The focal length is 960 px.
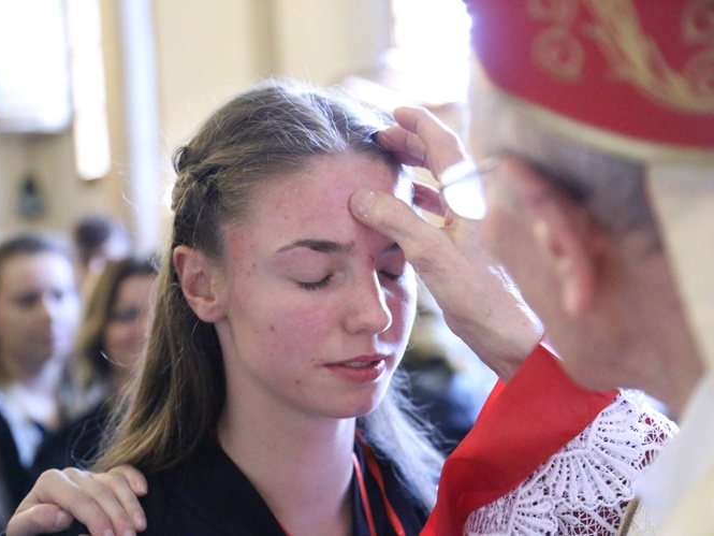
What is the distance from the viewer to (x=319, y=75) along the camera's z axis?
511cm

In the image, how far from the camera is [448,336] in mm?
3149

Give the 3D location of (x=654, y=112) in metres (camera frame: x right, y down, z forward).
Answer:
(0.21, -0.11, 0.70)

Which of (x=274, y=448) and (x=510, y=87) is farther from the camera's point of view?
(x=274, y=448)

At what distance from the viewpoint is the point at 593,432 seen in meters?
1.29

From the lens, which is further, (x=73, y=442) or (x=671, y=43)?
(x=73, y=442)

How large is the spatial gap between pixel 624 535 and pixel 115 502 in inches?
28.5

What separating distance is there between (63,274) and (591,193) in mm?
2977

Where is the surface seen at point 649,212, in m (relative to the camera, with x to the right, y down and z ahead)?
(0.22, -0.04, 0.74)

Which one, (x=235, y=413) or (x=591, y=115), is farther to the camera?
(x=235, y=413)

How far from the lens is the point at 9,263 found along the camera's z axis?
331 cm

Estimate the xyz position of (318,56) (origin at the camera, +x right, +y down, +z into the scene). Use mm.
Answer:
(-207, -1132, 5146)

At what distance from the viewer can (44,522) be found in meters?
1.39

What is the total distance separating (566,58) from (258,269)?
80 centimetres

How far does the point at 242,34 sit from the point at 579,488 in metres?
4.72

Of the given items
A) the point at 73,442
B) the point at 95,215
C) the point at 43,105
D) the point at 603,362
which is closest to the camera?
the point at 603,362

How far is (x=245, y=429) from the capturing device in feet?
5.08

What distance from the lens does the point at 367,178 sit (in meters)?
1.50

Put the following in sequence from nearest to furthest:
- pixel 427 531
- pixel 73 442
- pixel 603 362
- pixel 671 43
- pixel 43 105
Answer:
pixel 671 43, pixel 603 362, pixel 427 531, pixel 73 442, pixel 43 105

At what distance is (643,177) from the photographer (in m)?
0.72

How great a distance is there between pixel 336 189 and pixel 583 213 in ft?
2.41

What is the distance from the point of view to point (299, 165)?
1489mm

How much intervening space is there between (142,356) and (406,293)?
54 centimetres
